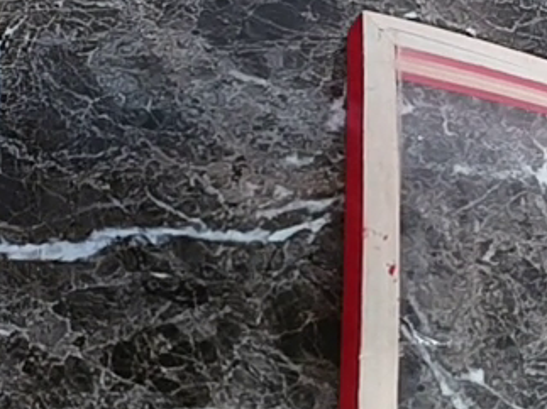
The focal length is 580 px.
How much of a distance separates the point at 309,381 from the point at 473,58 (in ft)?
0.527

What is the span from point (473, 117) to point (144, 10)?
161 mm

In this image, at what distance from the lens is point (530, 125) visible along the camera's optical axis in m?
0.277

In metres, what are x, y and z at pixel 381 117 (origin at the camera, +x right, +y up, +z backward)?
(0.043, 0.035, -0.229)

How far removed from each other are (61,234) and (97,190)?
22 millimetres

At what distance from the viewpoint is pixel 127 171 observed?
0.725ft

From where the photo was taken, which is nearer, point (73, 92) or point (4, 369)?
point (4, 369)

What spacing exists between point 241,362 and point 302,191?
0.073 meters

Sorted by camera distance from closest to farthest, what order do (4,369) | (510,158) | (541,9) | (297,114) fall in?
1. (4,369)
2. (297,114)
3. (510,158)
4. (541,9)

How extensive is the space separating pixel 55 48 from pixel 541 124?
9.39 inches

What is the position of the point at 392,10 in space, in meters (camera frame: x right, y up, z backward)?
(0.059, 0.097, -0.276)

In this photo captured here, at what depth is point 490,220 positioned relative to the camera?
0.254 meters

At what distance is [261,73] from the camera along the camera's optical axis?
24.7 centimetres

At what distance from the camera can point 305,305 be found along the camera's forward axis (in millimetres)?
223

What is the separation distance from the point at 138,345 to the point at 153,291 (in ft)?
0.068

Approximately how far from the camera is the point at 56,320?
7.82 inches

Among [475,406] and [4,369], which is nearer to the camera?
[4,369]

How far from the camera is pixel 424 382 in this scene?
22.5cm

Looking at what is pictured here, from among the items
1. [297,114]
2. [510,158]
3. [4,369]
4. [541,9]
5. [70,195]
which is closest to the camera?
[4,369]

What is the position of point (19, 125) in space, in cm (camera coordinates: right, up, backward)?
(-10.1, 3.2, -21.5)

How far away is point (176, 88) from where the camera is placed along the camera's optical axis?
0.236 metres

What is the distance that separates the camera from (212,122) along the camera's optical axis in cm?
23.5
